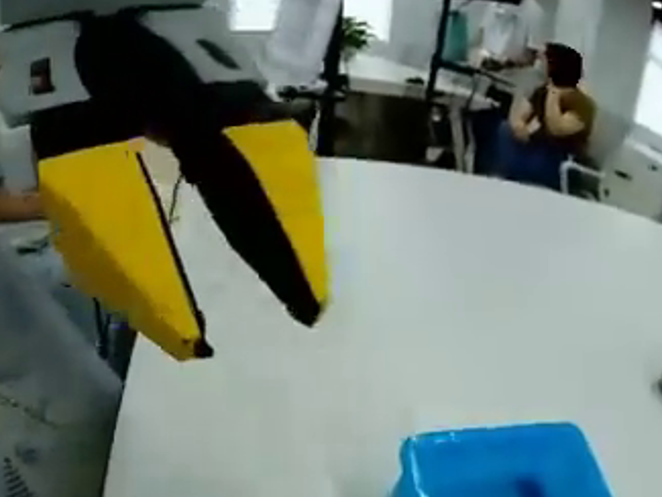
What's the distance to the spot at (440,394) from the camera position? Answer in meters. Around 0.294 m.
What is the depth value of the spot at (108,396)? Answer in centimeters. 25.0 cm from the camera.
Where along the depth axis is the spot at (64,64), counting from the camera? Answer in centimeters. The spot at (64,64) sits about 9.2 cm away.
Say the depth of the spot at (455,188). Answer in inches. 26.9 in, roughly.
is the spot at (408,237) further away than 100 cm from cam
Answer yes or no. no
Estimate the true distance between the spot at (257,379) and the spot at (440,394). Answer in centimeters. roughly 13.4 cm
